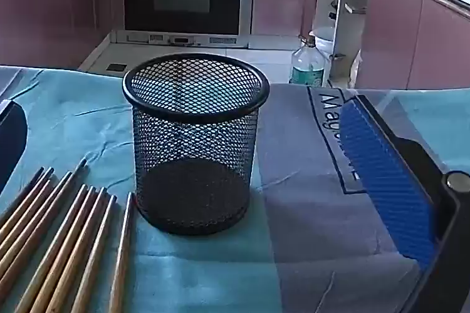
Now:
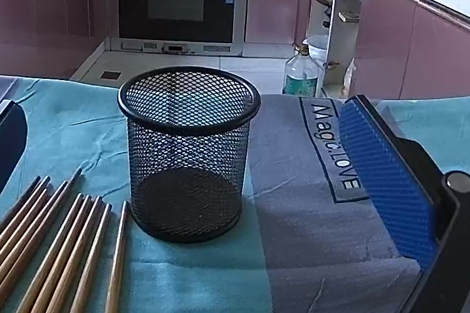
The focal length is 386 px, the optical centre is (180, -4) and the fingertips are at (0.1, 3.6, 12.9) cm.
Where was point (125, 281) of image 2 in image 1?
[129, 275]
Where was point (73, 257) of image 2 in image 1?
[75, 251]
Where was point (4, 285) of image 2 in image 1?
[4, 280]
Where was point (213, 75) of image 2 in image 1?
[220, 62]
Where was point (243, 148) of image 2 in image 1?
[251, 137]
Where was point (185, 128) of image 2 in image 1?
[192, 117]
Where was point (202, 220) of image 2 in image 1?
[209, 212]
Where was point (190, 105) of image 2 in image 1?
[197, 94]
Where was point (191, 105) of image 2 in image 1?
[198, 94]
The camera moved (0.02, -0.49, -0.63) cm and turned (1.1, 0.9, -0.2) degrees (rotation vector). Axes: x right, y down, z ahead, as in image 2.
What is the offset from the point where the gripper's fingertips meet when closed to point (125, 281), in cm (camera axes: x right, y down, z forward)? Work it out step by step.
Same point in image 1: (129, 275)
Lens distortion: too large to triangulate
Estimated depth ≈ 18.3 cm
Right of the camera ≈ -3.3 cm
Down from the camera ≈ 17.1 cm
Offset = (right, down, depth) - fingertips = (-3.3, 17.1, 18.3) - (0.1, 3.6, 12.9) = (-3.4, 13.5, 5.4) cm
Between the fingers? no
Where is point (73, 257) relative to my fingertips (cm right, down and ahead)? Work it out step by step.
Same point in image 1: (75, 251)
Lens distortion: too large to triangulate
Estimated depth ≈ 19.3 cm
Right of the camera ≈ -6.7 cm
Down from the camera ≈ 16.3 cm
Offset = (right, down, depth) - fingertips = (-6.7, 16.3, 19.3) - (0.1, 3.6, 12.9) = (-6.8, 12.7, 6.4) cm
Between the fingers? no
